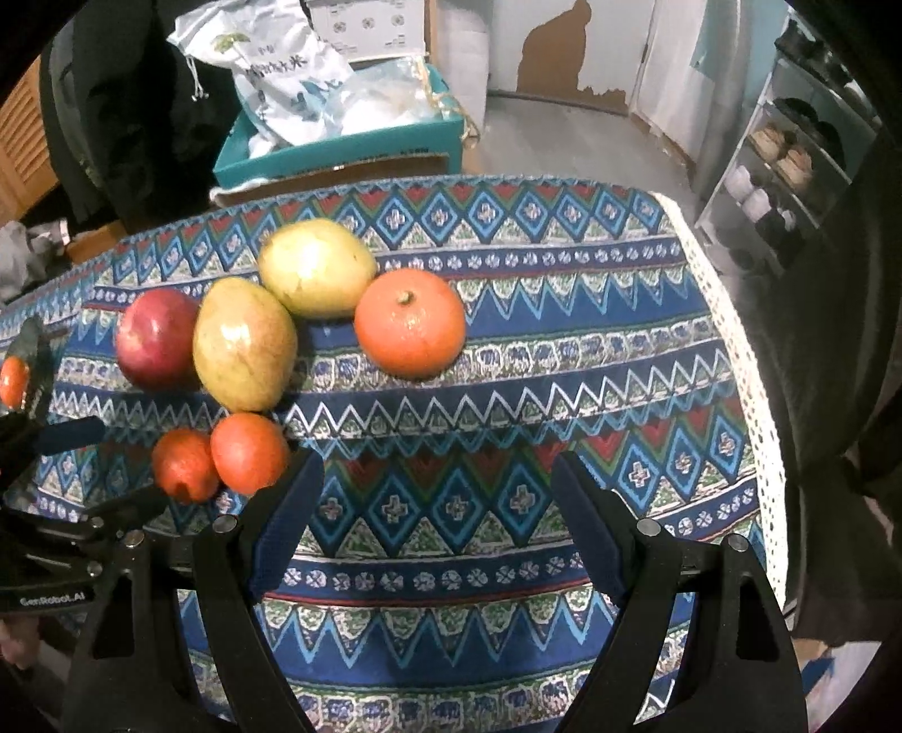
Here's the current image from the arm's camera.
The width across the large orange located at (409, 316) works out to 0.063 m.
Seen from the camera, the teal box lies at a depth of 0.384 m.
